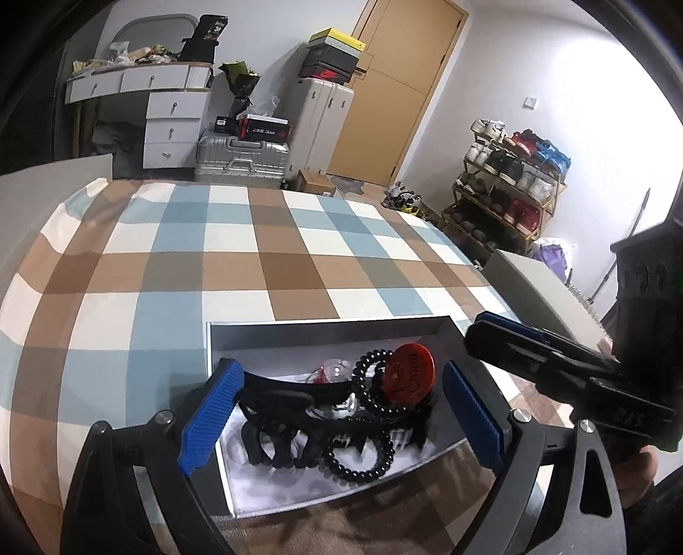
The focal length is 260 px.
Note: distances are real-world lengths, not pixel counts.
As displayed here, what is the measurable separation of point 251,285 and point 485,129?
172.6 centimetres

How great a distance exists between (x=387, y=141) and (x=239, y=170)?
1.500m

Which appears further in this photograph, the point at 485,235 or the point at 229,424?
the point at 485,235

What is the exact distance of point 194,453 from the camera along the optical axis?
0.198 feet

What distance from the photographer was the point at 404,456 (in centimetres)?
16.2

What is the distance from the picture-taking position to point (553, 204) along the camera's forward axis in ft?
3.573

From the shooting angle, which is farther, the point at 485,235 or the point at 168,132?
the point at 485,235

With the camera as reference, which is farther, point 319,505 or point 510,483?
point 319,505

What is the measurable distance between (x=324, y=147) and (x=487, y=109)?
134.4cm

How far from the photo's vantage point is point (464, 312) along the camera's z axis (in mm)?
343

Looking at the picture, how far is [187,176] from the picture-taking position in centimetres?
124.3

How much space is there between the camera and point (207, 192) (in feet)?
1.174

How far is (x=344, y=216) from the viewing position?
0.440 metres

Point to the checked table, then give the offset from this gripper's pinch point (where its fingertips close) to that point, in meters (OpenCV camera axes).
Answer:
(255, 265), offset (-0.092, -0.063, 0.140)

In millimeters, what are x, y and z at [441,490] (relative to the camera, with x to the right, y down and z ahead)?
(75, 151, 146)

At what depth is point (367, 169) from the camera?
2216 millimetres

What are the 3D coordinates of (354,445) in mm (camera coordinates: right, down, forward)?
(9, 104, 157)

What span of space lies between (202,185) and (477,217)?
1649 millimetres
